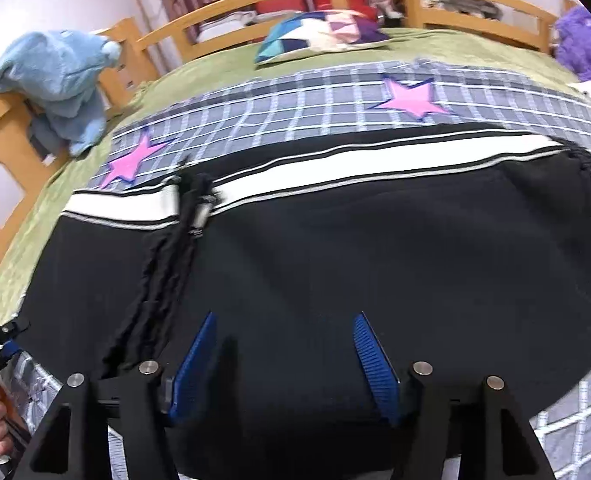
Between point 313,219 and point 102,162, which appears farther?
point 102,162

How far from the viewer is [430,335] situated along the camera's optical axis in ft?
0.421

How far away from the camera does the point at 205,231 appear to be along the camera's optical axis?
21.5 centimetres

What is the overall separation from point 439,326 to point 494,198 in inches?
4.29

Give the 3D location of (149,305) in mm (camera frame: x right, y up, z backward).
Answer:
(-101, -45, -161)

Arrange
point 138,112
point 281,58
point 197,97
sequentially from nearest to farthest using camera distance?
1. point 197,97
2. point 281,58
3. point 138,112

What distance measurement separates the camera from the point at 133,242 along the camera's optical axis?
0.732ft

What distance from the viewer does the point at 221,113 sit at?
40.2 cm

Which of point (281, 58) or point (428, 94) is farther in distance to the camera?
point (281, 58)

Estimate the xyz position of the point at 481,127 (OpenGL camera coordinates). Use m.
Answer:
(0.172, 0.104, -0.185)

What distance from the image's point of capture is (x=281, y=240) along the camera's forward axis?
18.6 centimetres

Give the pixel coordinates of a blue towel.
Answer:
(61, 79)

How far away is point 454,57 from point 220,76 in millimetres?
643

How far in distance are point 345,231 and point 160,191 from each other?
0.564ft

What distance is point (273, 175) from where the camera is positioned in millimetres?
229

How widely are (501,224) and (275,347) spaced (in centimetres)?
17.8

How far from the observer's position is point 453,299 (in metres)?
0.137

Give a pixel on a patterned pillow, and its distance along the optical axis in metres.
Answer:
[319,35], 0.540 metres

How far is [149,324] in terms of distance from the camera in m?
0.155
